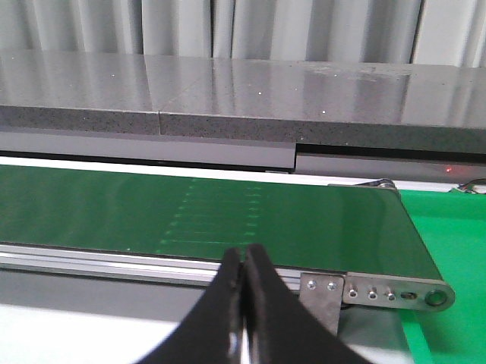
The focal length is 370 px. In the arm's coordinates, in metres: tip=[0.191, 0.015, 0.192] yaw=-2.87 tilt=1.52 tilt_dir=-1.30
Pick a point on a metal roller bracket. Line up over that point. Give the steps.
Metal roller bracket: pixel (376, 290)
Going straight down, the gripper lands: below the picture
Error right in the picture ≈ 0.104 m
Error up in the picture ≈ 0.138 m
Picture right, in the arm's axes = (cos(yaw), sin(yaw)) = (cos(-2.87), sin(-2.87)) = (-0.963, -0.268)
Picture up, in the arm's axes = (-sin(yaw), cos(yaw)) = (0.268, -0.963)
Move = error right · picture right + error up · picture up = 0.104 · (-0.963, -0.268) + 0.138 · (0.268, -0.963) = (-0.063, -0.161) m
Target = tip + move = (0.191, 0.015) + (-0.063, -0.161) = (0.128, -0.146) m
Length of the move = √((-0.063)² + (-0.161)²) = 0.173 m
Already lined up (within 0.02 m)? 0.173 ≥ 0.02, so no
